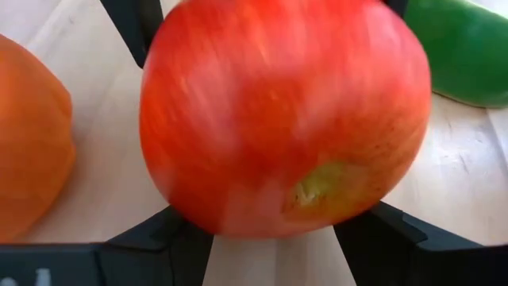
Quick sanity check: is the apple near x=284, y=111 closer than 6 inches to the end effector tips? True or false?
True
